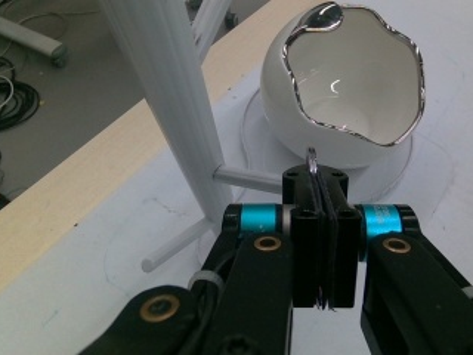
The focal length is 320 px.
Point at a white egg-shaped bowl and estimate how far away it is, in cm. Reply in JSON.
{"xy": [342, 77], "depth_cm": 29.2}
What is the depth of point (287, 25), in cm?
23.0
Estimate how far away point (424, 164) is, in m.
0.305
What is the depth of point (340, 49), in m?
0.278
